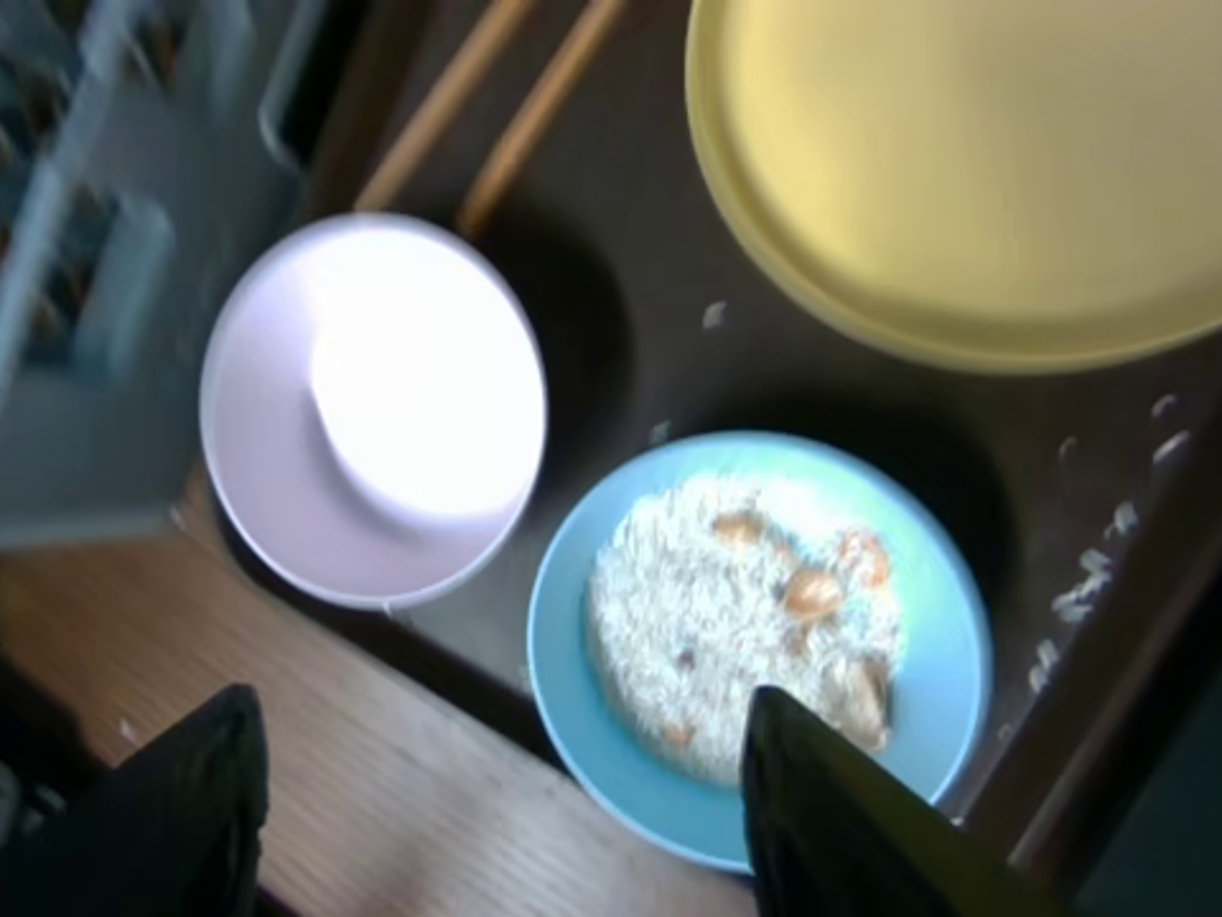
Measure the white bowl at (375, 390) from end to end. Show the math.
Real size ≈ 12.1 cm
Edges: (372, 217), (372, 607)
Size in the image = 607 - 217 = 390 px
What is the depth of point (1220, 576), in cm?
22.2
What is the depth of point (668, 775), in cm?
25.8
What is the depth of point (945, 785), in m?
0.213
